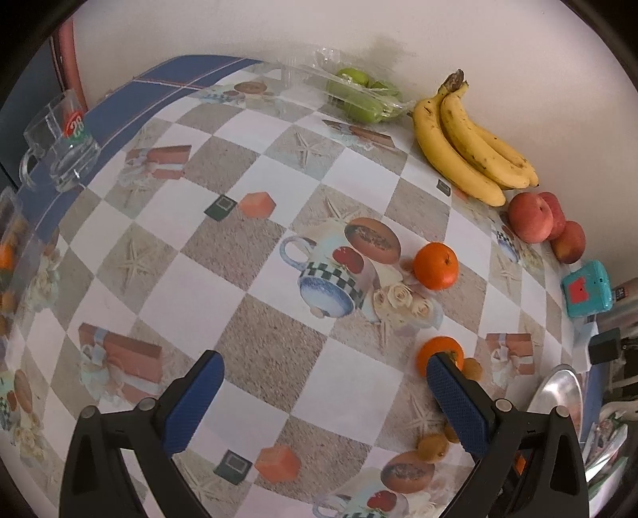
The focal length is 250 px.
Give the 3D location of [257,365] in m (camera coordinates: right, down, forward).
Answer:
(-0.044, 0.056, 0.152)

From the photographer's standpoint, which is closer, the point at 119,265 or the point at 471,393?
the point at 471,393

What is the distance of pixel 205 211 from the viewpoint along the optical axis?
18.2cm

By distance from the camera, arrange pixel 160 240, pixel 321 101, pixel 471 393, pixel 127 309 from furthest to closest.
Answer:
pixel 321 101 > pixel 160 240 > pixel 127 309 > pixel 471 393

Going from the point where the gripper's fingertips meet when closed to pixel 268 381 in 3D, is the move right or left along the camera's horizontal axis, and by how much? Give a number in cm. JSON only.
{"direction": "left", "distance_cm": 3.6}

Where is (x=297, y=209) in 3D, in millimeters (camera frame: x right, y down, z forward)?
(-22, -59, 199)

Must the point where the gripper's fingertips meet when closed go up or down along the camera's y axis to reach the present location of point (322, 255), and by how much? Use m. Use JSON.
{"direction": "up", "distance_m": 0.054}

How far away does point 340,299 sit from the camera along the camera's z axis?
18.0 cm

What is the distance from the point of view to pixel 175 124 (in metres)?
0.205

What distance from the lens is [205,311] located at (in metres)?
0.156

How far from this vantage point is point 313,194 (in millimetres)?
207

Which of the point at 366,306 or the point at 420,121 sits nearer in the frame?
the point at 366,306

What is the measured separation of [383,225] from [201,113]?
9.82 inches

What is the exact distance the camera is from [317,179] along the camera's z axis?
21.3 centimetres

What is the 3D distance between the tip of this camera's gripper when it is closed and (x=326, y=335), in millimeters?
38

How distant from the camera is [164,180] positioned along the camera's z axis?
184 millimetres

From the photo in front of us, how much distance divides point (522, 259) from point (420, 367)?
0.225 m

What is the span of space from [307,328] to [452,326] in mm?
126

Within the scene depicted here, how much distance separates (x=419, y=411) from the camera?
0.160 meters

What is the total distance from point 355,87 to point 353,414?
1.040ft

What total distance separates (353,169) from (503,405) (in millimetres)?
229

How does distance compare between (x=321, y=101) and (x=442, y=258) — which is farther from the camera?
(x=321, y=101)

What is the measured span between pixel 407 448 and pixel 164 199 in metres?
0.290

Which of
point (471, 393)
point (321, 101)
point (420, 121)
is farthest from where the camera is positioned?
point (321, 101)

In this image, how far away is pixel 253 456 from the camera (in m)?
0.128

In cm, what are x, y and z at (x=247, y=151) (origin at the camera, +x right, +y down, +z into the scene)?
(-7.5, -12.7, 20.9)

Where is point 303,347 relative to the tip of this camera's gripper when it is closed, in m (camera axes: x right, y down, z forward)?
(-0.013, 0.011, 0.032)
